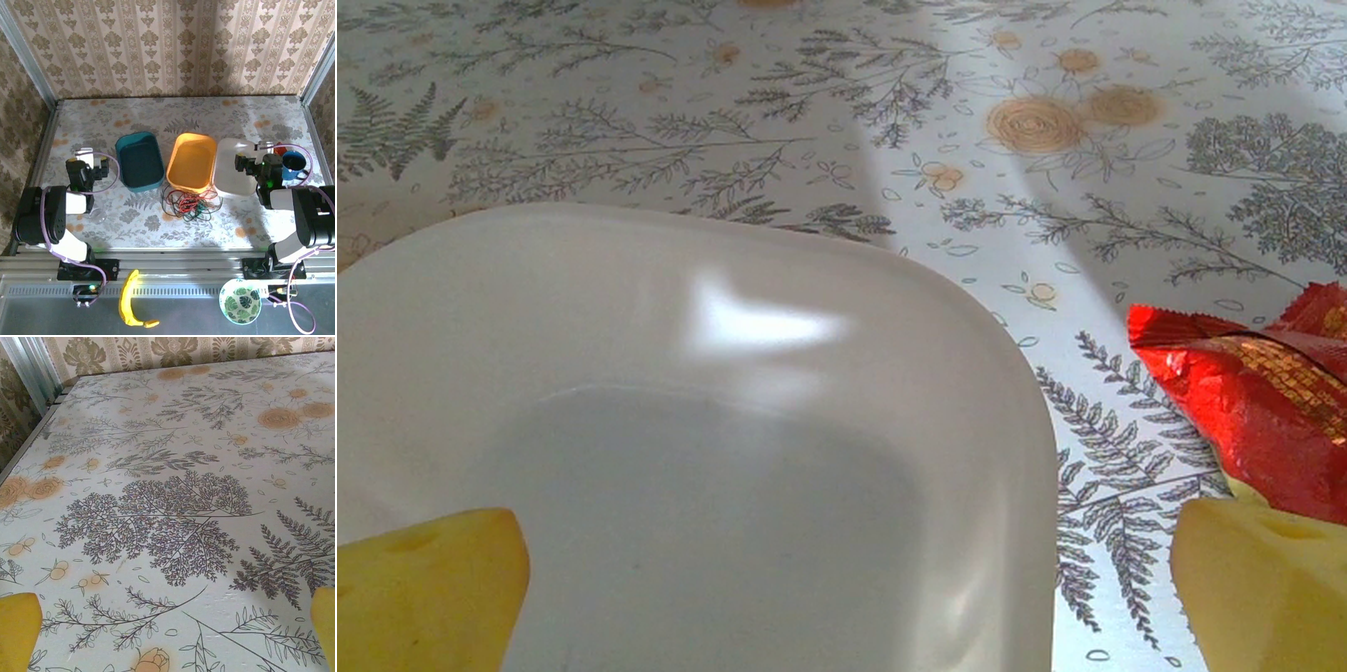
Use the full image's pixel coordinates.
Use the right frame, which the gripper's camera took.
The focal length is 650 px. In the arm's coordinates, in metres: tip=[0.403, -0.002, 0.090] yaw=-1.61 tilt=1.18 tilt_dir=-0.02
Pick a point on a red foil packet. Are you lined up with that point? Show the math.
Red foil packet: pixel (1254, 373)
Going straight down, the gripper lands at: (866, 663)
Gap right in the image ≈ 0.098 m
Gap up in the image ≈ 0.053 m
Image right, in the arm's axes = (cos(yaw), sin(yaw)) = (cos(-1.61), sin(-1.61)) = (-0.039, -0.999)
Image up, in the arm's axes = (-sin(yaw), cos(yaw)) = (0.999, -0.039)
Move = gap right × image right + gap up × image up = 0.098 × (-0.039, -0.999) + 0.053 × (0.999, -0.039) = (0.049, -0.100) m
New position = tip + move = (0.403, -0.002) + (0.049, -0.100) = (0.452, -0.102) m
Length of the move = √(0.049² + (-0.100)²) = 0.111 m
Lined up (within 0.02 m)? 0.111 ≥ 0.02, so no
